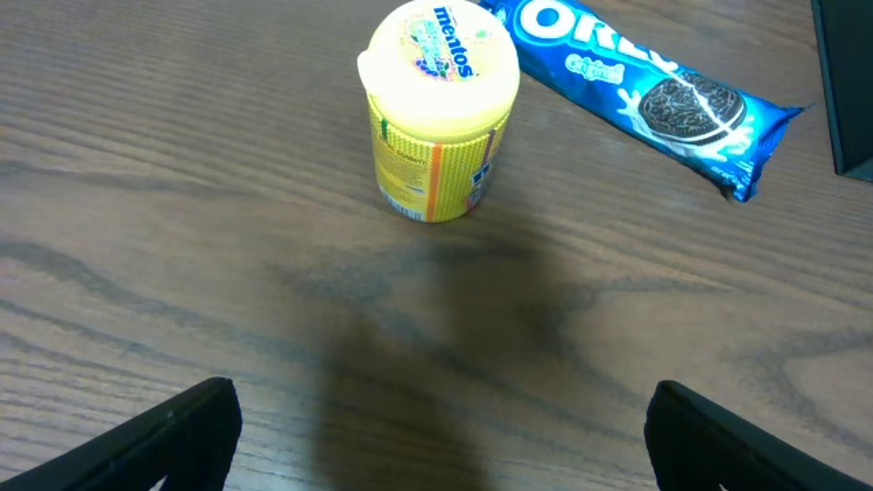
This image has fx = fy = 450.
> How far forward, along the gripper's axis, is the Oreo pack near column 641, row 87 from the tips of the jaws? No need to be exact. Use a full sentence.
Looking down the gripper's axis, the fingertips are behind the Oreo pack near column 641, row 87 by 17 cm.
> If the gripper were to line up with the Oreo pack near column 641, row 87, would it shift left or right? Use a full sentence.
To reach the Oreo pack near column 641, row 87, the hand has to go right.
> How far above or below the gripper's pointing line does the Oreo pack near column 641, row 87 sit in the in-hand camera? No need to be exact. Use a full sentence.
Measured in the wrist cam image, the Oreo pack near column 641, row 87's vertical distance from the end effector's aim line is 5 cm up.
